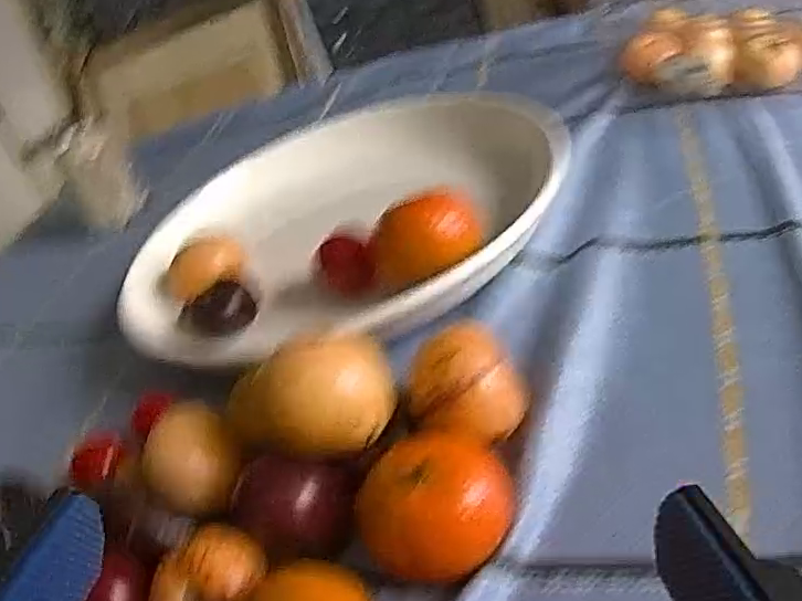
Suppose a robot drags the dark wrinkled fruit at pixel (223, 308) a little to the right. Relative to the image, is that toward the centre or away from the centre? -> toward the centre
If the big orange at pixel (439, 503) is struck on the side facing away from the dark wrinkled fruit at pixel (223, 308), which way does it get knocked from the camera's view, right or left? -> left
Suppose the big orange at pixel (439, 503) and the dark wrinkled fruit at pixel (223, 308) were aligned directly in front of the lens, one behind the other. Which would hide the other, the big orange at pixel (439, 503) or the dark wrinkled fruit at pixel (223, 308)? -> the big orange
